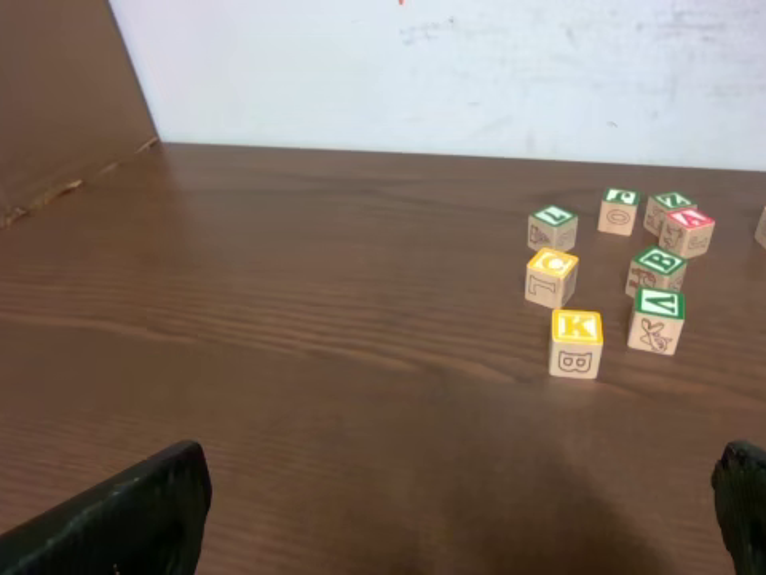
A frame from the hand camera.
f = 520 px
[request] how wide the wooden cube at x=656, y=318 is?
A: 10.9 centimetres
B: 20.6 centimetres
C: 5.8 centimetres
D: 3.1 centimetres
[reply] D
